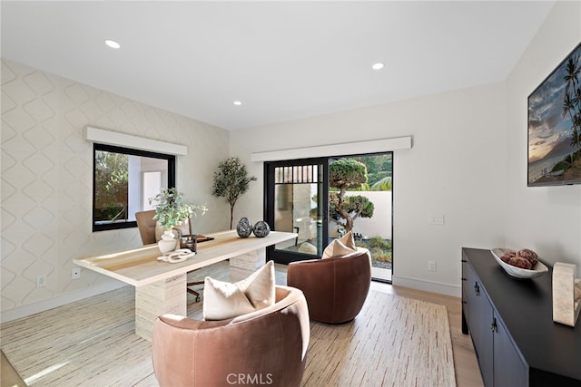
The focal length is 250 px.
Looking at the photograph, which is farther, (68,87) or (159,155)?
(159,155)

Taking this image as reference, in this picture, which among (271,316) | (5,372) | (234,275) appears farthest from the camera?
(234,275)

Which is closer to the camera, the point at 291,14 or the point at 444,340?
the point at 291,14

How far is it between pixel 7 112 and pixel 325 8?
10.2 feet

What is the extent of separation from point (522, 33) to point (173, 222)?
322cm

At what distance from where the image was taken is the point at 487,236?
9.42 feet

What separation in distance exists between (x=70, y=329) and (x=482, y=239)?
4.34m

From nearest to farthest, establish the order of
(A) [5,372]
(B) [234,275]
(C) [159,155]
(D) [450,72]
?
(A) [5,372]
(D) [450,72]
(B) [234,275]
(C) [159,155]

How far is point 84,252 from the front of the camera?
117 inches

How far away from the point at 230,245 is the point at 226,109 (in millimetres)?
2177

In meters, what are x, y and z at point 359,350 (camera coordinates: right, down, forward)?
(0.54, 1.25, 1.99)

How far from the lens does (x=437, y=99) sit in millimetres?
3127

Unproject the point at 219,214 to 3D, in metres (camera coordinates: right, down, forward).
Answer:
(-1.35, 0.40, 4.74)

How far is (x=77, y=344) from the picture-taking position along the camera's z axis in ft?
6.76

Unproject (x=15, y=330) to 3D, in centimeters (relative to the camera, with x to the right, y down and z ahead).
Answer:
(-249, 124, 227)

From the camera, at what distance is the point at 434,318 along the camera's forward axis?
2479 mm

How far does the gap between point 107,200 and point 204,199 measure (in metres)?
1.47

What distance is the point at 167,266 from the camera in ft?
6.19

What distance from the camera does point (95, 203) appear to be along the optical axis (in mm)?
3119

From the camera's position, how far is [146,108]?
3.56 metres

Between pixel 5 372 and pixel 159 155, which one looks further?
pixel 159 155

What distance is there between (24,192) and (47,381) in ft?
6.12

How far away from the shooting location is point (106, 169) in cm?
326
